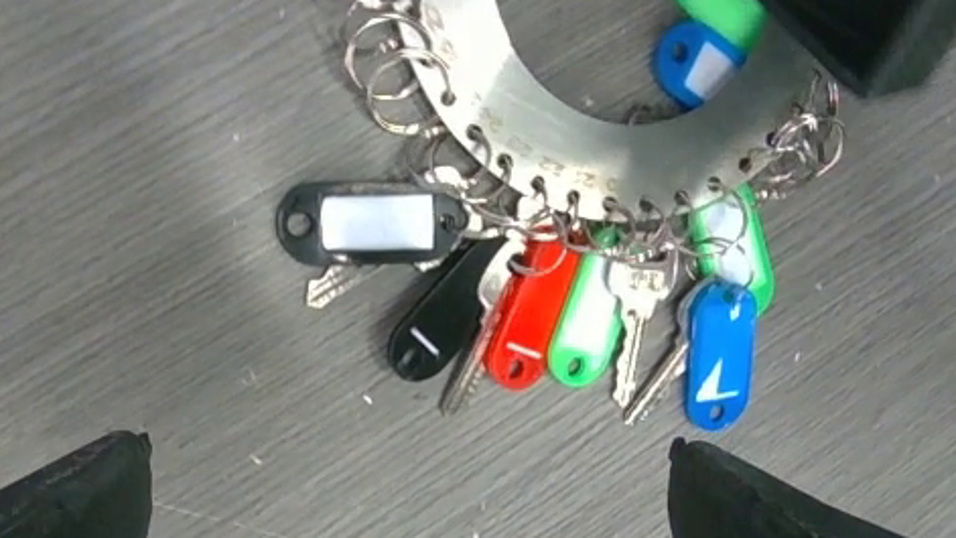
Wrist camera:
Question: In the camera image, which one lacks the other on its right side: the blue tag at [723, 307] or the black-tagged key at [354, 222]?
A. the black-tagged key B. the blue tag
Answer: B

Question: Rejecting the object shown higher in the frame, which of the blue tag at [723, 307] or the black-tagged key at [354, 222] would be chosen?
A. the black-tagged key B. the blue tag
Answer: B

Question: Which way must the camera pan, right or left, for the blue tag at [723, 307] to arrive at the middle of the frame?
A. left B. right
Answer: B

